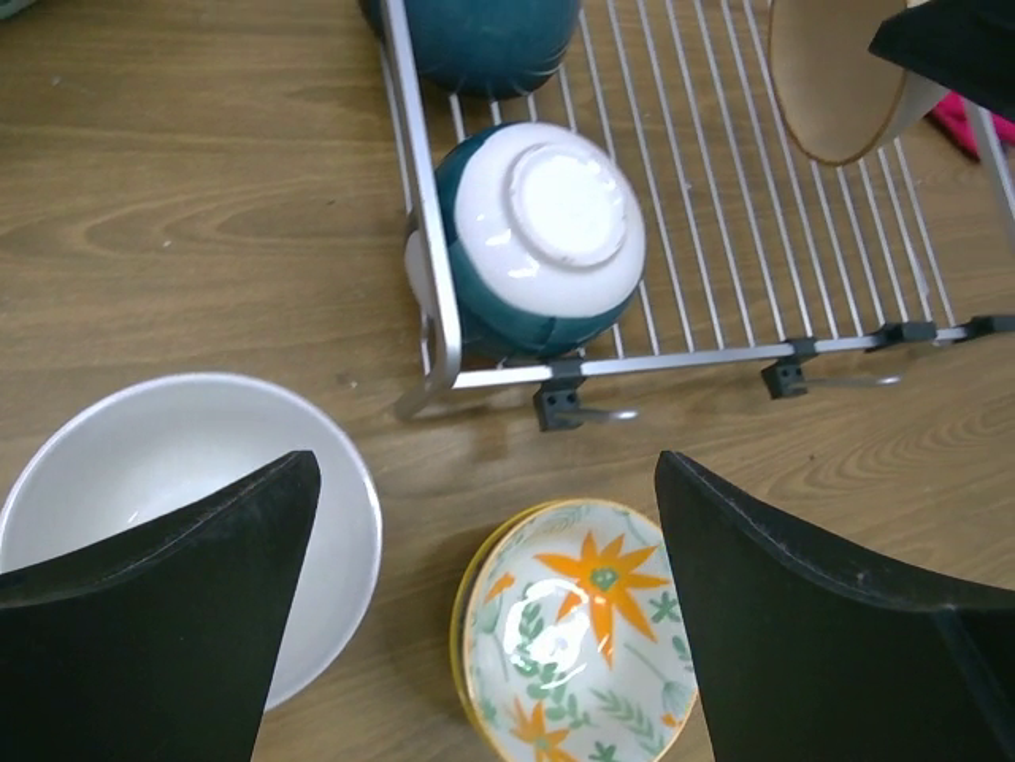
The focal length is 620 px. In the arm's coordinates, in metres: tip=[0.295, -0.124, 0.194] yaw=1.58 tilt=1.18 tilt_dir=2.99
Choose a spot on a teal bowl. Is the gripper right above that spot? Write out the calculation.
Teal bowl: at (541, 215)
Spot straight below the gripper: (369, 515)
Error right in the image ≈ 0.046 m
Error up in the image ≈ 0.116 m
Image right, in the arm's axes = (cos(yaw), sin(yaw)) = (cos(1.58), sin(1.58)) = (-0.009, 1.000)
Image up, in the arm's axes = (-sin(yaw), cos(yaw)) = (-1.000, -0.009)
Move = error right × image right + error up × image up = 0.046 × (-0.009, 1.000) + 0.116 × (-1.000, -0.009) = (-0.116, 0.045) m
New position = tip + move = (0.295, -0.124) + (-0.116, 0.045) = (0.179, -0.079) m
Distance to move = √((-0.116)² + 0.045²) = 0.124 m
Lined up (within 0.02 m)? 0.124 ≥ 0.02, so no
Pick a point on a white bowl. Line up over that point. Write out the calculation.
White bowl: at (164, 443)
Spot straight below the gripper: (369, 515)
Error right in the image ≈ -0.088 m
Error up in the image ≈ 0.021 m
Image right, in the arm's axes = (cos(yaw), sin(yaw)) = (cos(1.58), sin(1.58)) = (-0.009, 1.000)
Image up, in the arm's axes = (-sin(yaw), cos(yaw)) = (-1.000, -0.009)
Move = error right × image right + error up × image up = -0.088 × (-0.009, 1.000) + 0.021 × (-1.000, -0.009) = (-0.020, -0.088) m
New position = tip + move = (0.295, -0.124) + (-0.020, -0.088) = (0.275, -0.212) m
Distance to move = √((-0.020)² + (-0.088)²) = 0.090 m
Already lined up (within 0.02 m)? 0.090 ≥ 0.02, so no
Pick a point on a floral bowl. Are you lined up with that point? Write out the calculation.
Floral bowl: at (573, 670)
Spot straight below the gripper: (369, 515)
Error right in the image ≈ 0.101 m
Error up in the image ≈ -0.075 m
Image right, in the arm's axes = (cos(yaw), sin(yaw)) = (cos(1.58), sin(1.58)) = (-0.009, 1.000)
Image up, in the arm's axes = (-sin(yaw), cos(yaw)) = (-1.000, -0.009)
Move = error right × image right + error up × image up = 0.101 × (-0.009, 1.000) + (-0.075) × (-1.000, -0.009) = (0.074, 0.102) m
New position = tip + move = (0.295, -0.124) + (0.074, 0.102) = (0.369, -0.022) m
Distance to move = √(0.074² + 0.102²) = 0.126 m
Lined up (within 0.02 m)? 0.126 ≥ 0.02, so no
